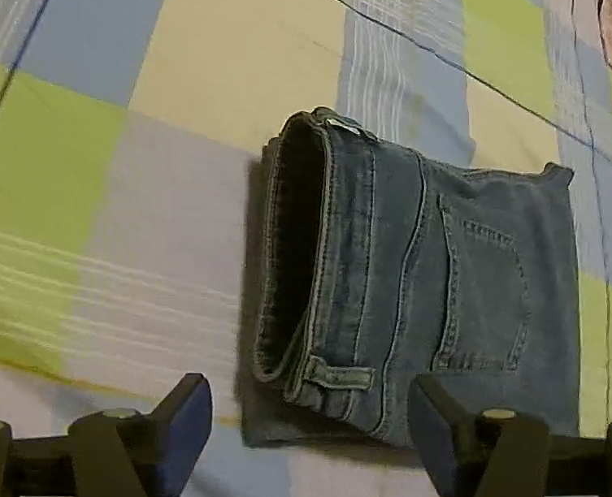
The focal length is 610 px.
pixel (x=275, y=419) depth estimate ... 35 centimetres.
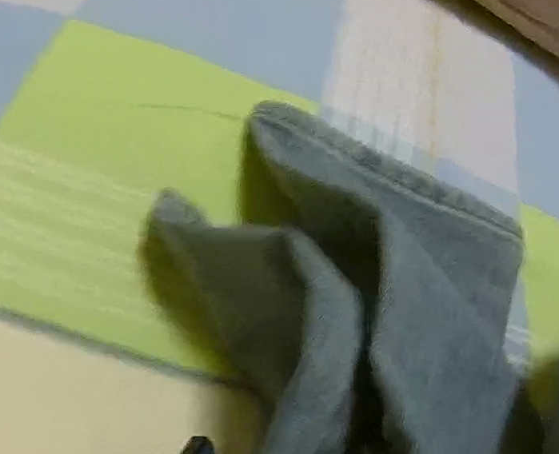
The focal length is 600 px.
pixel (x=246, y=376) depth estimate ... 23 centimetres.
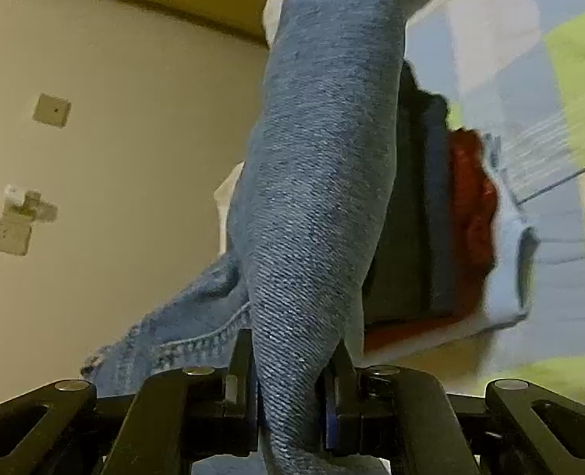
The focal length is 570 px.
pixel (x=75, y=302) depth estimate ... 145 centimetres.
